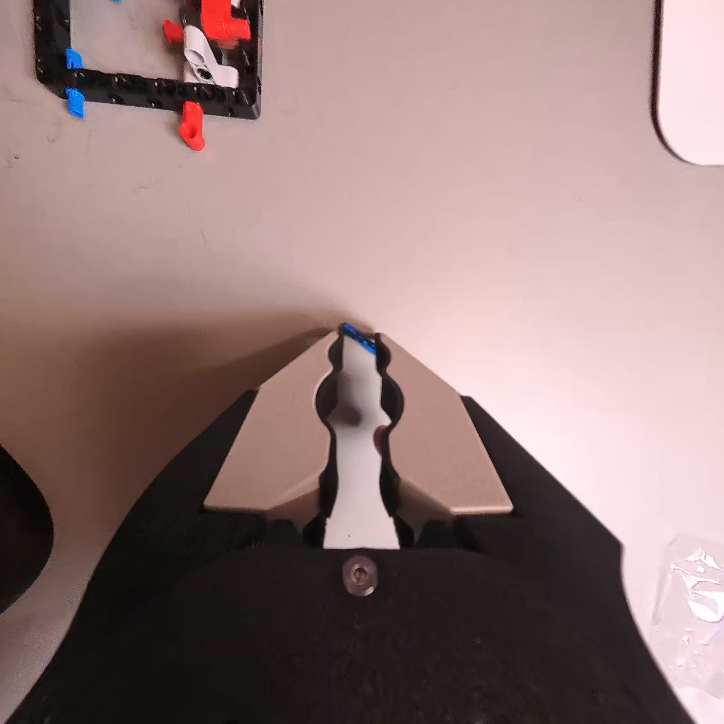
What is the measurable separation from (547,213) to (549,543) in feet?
0.54

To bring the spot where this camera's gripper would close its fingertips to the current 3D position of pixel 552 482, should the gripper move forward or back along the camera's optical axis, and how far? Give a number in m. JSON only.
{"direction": "back", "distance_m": 0.084}

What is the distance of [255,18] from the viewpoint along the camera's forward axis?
0.424ft

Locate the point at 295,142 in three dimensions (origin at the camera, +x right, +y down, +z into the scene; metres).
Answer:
(-0.032, -0.104, 0.145)

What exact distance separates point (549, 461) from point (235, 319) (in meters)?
0.19

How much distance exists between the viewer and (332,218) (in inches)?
5.90

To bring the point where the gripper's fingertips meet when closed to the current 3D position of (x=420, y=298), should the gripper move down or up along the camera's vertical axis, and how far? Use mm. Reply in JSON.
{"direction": "up", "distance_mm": 19}

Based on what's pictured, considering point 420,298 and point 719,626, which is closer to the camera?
point 420,298

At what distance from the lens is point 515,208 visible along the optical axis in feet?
0.52

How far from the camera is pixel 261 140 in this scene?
0.14 m

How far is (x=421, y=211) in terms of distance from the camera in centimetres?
15.4

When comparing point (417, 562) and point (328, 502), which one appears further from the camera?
point (328, 502)

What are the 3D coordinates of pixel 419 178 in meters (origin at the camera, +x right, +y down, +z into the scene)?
(0.029, -0.092, 0.152)

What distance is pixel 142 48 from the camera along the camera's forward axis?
13.4cm

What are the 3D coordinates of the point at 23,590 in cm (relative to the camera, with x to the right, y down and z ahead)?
(-15.9, 10.7, 14.3)

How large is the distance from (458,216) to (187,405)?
0.17 meters

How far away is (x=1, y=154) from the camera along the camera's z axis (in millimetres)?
133

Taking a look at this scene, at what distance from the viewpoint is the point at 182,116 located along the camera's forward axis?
13.8cm

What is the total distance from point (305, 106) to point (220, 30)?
1.56 inches

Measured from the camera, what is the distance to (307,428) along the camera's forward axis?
0.269 ft

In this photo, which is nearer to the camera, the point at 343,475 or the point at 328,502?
the point at 328,502

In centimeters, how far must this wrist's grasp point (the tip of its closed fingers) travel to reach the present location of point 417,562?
11.3

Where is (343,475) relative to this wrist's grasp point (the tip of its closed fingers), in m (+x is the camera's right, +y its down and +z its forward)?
(-0.010, 0.076, 0.011)

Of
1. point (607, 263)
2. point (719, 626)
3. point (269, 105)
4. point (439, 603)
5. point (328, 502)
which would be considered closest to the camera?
point (439, 603)

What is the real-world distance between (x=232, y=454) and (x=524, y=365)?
15.4 centimetres

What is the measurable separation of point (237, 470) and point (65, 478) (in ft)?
0.47

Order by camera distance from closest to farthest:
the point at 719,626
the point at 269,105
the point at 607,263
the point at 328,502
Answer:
the point at 328,502 < the point at 269,105 < the point at 607,263 < the point at 719,626
